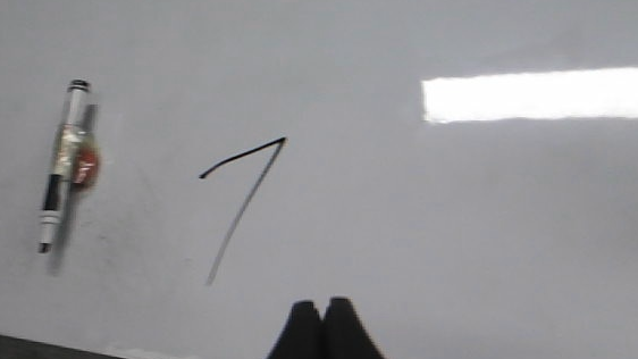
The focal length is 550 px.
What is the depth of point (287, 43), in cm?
41.5
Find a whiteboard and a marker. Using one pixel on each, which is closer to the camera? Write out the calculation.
Whiteboard: pixel (502, 252), depth ≈ 31.7 cm
Marker: pixel (70, 134), depth ≈ 42.2 cm
Comparison: 31.7 < 42.2
Answer: whiteboard
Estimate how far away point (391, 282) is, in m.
0.331
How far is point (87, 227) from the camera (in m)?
0.417
